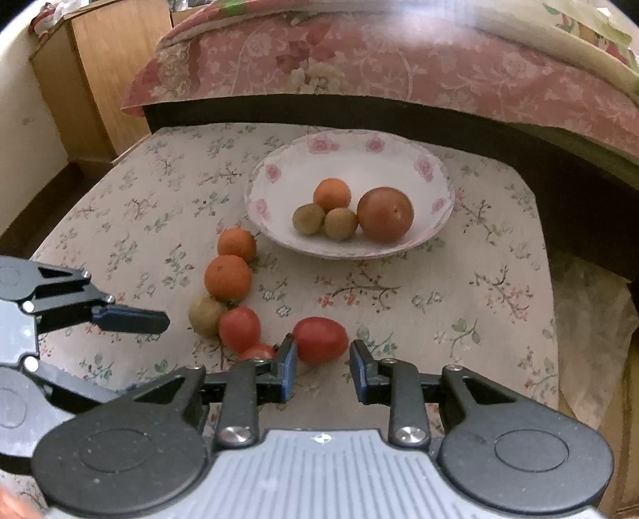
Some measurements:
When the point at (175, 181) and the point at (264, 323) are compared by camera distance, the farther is the point at (175, 181).
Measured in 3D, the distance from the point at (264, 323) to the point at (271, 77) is 12.9 in.
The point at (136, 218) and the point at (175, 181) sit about 2.8 in from each other.
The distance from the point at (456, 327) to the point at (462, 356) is 0.9 in.
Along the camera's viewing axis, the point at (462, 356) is 7.0 in out.
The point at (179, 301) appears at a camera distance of 8.8 in.
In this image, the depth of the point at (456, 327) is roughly 7.5 in.
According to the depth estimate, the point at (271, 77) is 13.1 in from the camera.
